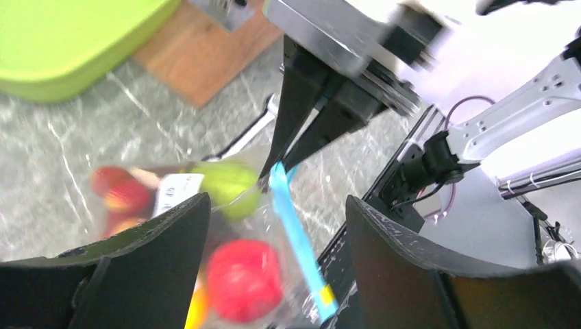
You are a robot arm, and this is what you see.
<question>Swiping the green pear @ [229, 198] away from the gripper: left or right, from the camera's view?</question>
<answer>Left</answer>
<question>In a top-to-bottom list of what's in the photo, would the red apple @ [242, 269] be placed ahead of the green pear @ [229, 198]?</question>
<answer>No</answer>
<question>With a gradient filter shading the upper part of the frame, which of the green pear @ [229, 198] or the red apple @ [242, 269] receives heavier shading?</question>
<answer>The green pear</answer>
